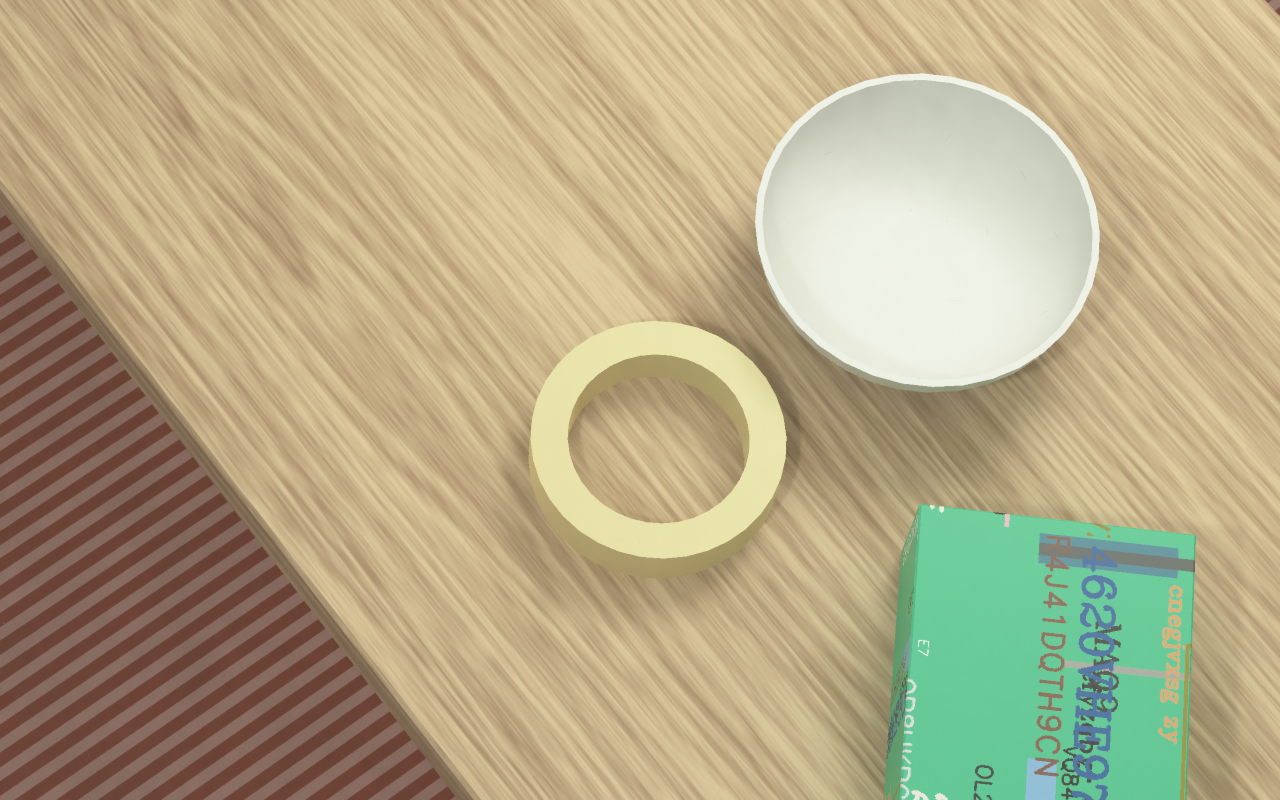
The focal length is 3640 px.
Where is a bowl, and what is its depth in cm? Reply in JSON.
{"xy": [926, 232], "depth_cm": 158.4}
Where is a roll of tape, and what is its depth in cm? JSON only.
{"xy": [691, 367], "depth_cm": 153.6}
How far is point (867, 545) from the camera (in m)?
1.530
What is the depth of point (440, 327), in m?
1.555
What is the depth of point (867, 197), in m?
1.587
